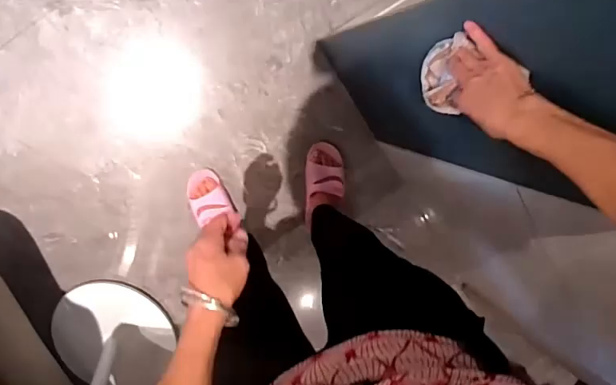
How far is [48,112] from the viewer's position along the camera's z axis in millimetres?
1036

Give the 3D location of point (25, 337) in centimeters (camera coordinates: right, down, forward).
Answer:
(-54.8, 30.7, 82.2)

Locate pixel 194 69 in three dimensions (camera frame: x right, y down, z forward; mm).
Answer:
(-264, -276, 1090)

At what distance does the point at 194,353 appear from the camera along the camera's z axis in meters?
0.422

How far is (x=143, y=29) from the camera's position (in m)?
1.052

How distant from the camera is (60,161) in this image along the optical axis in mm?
1075

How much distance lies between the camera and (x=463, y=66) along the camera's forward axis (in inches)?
20.41

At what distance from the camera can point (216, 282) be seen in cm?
47.5

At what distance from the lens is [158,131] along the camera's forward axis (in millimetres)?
1106

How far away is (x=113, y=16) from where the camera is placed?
3.362 ft

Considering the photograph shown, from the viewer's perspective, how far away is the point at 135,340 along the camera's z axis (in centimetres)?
111.8

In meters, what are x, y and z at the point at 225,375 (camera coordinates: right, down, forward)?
(-0.137, 0.306, 0.767)
